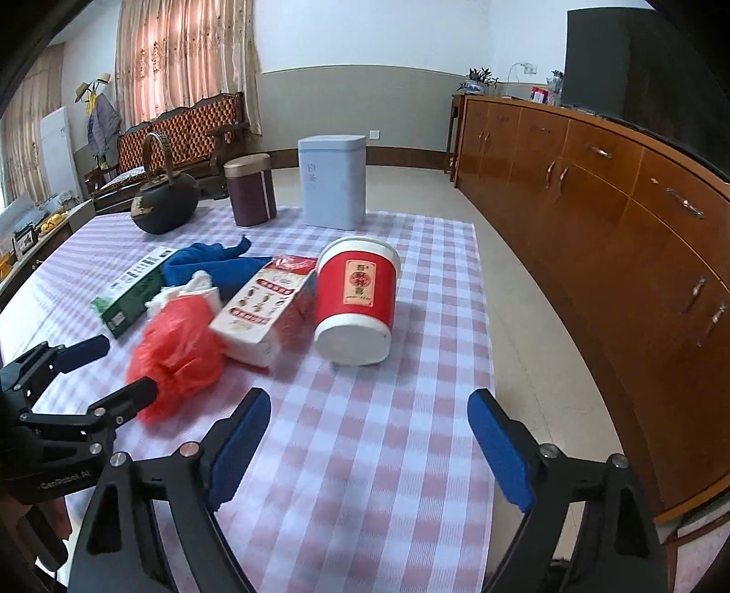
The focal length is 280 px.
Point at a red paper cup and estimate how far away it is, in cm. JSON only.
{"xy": [358, 270], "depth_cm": 19.1}
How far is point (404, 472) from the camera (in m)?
0.146
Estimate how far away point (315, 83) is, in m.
1.723
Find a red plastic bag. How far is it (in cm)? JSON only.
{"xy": [178, 353], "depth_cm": 15.6}
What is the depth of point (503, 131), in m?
1.117
